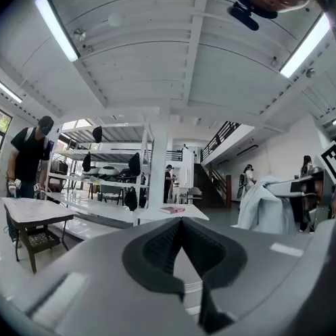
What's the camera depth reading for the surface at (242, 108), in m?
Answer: 1.89 m
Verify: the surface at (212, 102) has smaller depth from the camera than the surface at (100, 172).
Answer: Nope
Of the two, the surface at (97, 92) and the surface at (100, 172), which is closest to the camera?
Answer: The surface at (100, 172)
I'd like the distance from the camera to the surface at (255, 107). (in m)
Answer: 1.70 m
